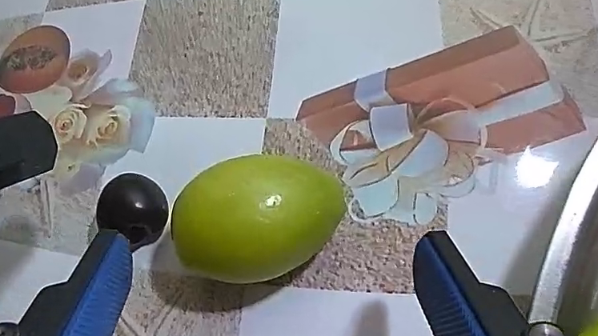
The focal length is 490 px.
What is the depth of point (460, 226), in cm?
15.0
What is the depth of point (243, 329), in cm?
15.3
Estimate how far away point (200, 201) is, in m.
0.141
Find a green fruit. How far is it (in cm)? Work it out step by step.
Position in the image: (254, 216)
Edges: (172, 218), (340, 218)
Apparent size = 340 − 172 = 168 px
True size ≈ 5.1 cm
Distance from the camera = focal length × true size ÷ apparent size = 490 × 5.1 ÷ 168 = 14.9 cm
